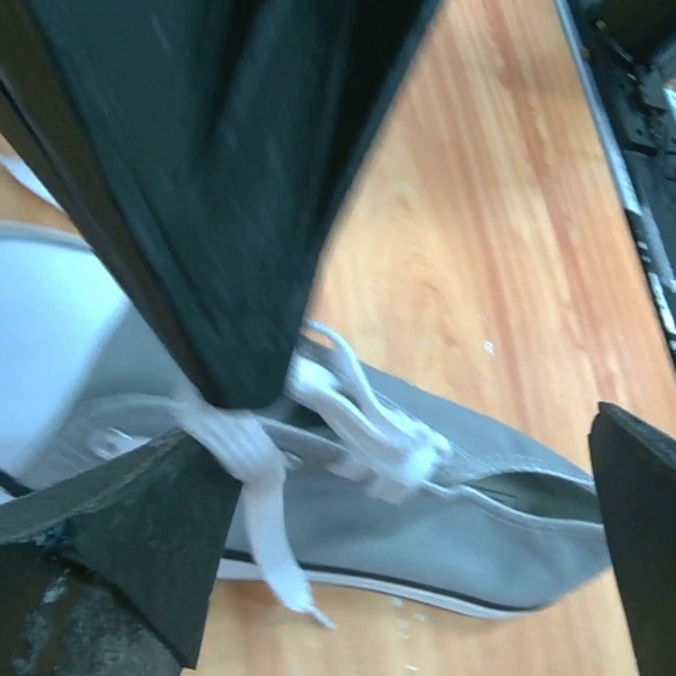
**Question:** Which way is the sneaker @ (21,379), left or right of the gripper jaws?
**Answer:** left

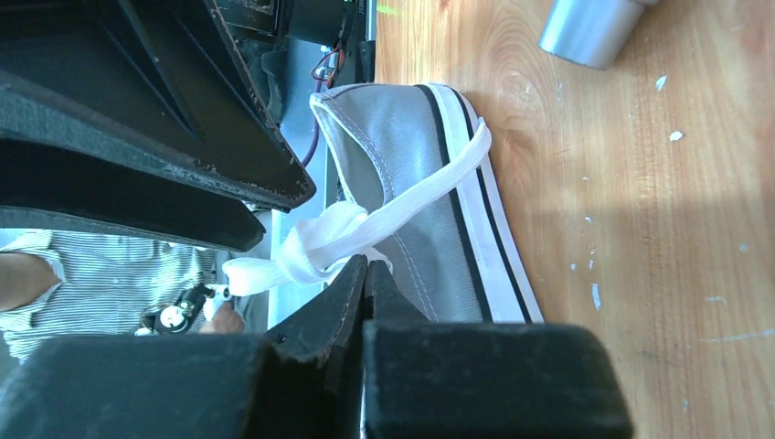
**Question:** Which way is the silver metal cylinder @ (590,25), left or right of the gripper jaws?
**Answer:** right

